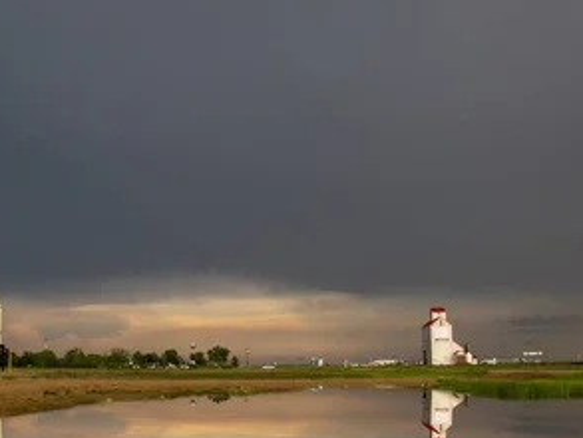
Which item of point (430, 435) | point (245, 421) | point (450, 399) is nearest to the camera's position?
point (430, 435)

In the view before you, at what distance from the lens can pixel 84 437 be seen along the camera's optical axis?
40903mm

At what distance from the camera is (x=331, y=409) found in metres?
63.4

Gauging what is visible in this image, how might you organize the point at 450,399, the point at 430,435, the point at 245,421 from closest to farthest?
1. the point at 430,435
2. the point at 245,421
3. the point at 450,399

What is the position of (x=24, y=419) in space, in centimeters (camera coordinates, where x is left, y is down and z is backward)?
(1519, 1139, -5103)

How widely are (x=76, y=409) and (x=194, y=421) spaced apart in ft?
42.2

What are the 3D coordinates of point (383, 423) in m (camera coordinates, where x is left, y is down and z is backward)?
(-5.31, 11.78, -51.30)

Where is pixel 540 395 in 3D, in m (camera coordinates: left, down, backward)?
(-22.08, 15.60, -78.31)

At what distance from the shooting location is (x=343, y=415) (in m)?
57.0

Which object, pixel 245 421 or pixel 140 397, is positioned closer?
pixel 245 421

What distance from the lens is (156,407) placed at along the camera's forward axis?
6457 cm

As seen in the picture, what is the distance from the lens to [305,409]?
63105 mm

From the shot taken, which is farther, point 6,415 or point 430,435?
point 6,415

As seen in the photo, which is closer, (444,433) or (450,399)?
(444,433)

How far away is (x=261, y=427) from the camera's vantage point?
158ft

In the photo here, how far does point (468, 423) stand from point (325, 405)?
62.0 feet

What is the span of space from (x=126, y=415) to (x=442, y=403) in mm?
25775

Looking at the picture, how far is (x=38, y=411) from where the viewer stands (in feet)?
189

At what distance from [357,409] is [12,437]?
94.2 feet

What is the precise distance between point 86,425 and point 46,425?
2.09 metres

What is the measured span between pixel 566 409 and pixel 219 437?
101ft

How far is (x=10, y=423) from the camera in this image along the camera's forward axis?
48.1 meters

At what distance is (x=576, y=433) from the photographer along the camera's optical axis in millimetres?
44324
